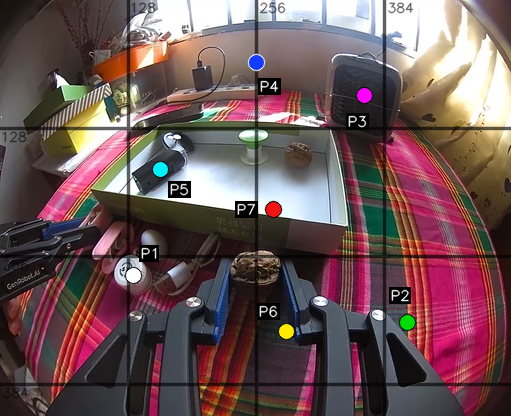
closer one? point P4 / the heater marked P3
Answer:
The heater marked P3, it seems.
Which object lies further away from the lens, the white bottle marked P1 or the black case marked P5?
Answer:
The black case, by depth.
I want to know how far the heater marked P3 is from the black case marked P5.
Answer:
Roughly 28.8 cm.
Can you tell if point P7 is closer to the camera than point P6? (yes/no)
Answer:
No.
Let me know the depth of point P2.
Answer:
Somewhere near 9.7 cm.
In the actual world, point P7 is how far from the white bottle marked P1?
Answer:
Close to 12.8 cm.
